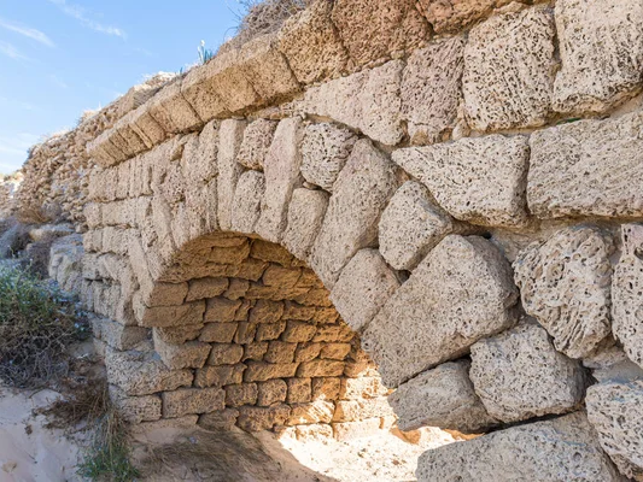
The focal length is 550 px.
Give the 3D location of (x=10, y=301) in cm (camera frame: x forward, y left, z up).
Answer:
(477, 274, -54)

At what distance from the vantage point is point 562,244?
146 centimetres

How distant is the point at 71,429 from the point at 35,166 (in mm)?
6190

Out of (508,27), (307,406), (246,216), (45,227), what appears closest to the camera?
(508,27)

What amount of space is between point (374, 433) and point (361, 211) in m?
4.27

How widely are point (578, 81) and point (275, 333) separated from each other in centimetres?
376

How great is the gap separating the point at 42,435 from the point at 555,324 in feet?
13.1

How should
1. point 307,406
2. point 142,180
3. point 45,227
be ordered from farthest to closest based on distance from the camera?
point 45,227 → point 307,406 → point 142,180

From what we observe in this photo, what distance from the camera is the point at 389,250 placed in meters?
1.95

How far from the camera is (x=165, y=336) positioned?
4.29 meters

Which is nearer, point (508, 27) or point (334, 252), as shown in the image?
point (508, 27)

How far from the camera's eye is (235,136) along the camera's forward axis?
9.57 feet

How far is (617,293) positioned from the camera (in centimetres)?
134

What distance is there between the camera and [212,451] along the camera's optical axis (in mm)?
4488

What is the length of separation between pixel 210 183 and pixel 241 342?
1921mm

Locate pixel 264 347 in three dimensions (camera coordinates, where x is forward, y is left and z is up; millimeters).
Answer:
(4847, 503, -946)

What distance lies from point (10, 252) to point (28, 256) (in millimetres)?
949

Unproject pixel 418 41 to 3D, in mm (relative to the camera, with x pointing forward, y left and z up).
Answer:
(1916, -336, 695)

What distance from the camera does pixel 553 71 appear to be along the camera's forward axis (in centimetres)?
151

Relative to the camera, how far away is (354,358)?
5527 millimetres

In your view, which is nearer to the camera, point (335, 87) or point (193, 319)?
point (335, 87)

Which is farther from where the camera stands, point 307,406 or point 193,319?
point 307,406

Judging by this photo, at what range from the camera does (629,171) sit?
4.29 ft
